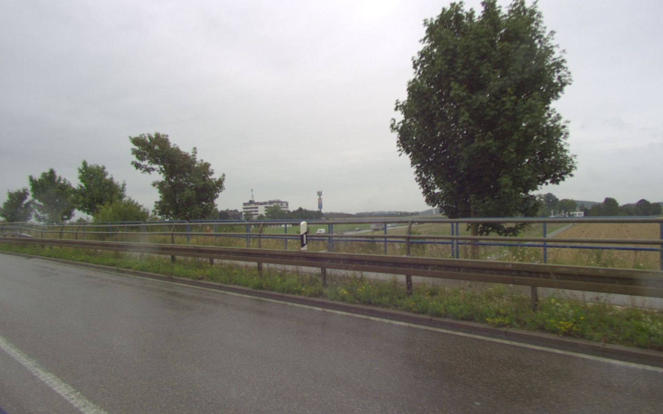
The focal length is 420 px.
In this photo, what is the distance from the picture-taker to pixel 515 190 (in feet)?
34.5

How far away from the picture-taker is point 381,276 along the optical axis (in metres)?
8.10

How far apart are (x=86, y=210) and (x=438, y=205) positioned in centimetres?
2880

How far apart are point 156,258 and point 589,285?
11.7 meters

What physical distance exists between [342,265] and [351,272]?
50 cm

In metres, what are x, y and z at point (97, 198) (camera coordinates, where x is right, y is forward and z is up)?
(-17.62, 31.97, 0.62)

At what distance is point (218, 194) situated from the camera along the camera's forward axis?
2471 cm

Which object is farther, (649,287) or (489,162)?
(489,162)

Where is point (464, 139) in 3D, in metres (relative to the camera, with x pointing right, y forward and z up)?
(3.71, 11.69, 1.83)

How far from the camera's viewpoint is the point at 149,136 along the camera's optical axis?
23.1m

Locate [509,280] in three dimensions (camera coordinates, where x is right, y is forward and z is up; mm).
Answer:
(2399, 5625, -966)

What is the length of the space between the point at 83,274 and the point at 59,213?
110ft

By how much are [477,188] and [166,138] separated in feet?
58.3

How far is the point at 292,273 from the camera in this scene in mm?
9195

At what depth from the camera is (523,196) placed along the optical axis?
34.5ft

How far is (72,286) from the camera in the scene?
9836mm

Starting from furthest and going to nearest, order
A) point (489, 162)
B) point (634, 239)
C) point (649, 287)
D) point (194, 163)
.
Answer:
point (194, 163) → point (489, 162) → point (634, 239) → point (649, 287)

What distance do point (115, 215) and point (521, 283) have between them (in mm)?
28158

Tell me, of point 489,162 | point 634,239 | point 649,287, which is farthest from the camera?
point 489,162

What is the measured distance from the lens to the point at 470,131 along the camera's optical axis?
10.9 metres

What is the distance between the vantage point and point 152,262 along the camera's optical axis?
12.9m

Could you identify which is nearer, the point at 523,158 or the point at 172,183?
the point at 523,158
